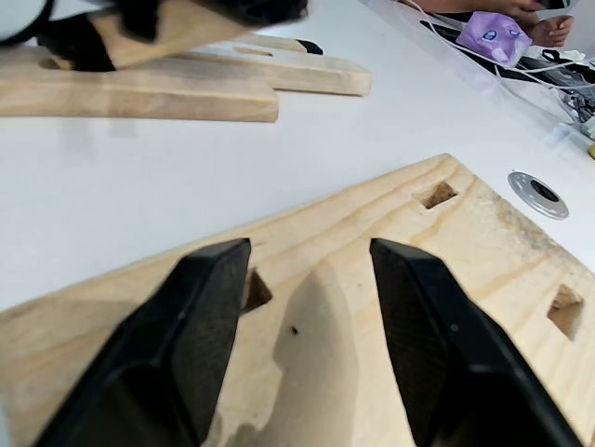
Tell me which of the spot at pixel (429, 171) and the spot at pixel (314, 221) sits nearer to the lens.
spot at pixel (314, 221)
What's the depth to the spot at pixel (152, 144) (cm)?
15.1
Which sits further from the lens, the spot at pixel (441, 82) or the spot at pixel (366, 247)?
spot at pixel (441, 82)
